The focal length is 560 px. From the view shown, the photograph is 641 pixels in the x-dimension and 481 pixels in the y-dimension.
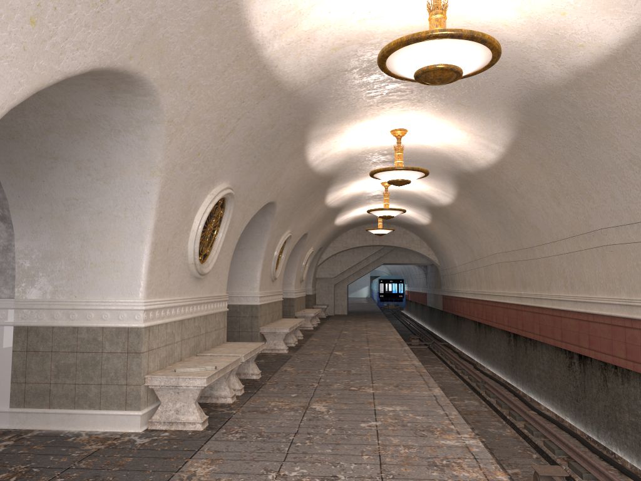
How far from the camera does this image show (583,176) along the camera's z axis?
7452 mm

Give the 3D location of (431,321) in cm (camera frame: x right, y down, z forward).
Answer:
(575, 420, 2874)

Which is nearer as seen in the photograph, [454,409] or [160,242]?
[160,242]

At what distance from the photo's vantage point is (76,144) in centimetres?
487

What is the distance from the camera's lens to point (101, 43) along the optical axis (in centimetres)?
335

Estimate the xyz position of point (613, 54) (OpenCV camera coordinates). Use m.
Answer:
(2.69, -1.71, 5.10)

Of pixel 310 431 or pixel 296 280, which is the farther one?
pixel 296 280

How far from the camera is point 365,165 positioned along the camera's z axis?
12.0 metres

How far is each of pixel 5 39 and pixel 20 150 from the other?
253 cm

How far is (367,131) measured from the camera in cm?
927

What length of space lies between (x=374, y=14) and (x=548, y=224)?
228 inches

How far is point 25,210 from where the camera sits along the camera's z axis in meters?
5.32

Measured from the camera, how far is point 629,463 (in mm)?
7364

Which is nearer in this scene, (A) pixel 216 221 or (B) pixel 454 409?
(B) pixel 454 409

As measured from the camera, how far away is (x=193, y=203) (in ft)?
20.3

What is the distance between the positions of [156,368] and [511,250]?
29.6 feet

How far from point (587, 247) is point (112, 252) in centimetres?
673

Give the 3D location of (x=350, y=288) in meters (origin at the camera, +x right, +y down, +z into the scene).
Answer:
(3.35, 5.29, 61.28)

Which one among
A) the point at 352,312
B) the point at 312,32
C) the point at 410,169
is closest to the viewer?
the point at 312,32

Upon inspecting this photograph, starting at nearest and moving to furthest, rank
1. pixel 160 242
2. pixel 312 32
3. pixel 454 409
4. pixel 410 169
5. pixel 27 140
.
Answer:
pixel 27 140
pixel 312 32
pixel 160 242
pixel 454 409
pixel 410 169

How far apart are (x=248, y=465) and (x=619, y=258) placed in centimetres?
574

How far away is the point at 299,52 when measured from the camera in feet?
18.1

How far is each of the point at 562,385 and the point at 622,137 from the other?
553cm
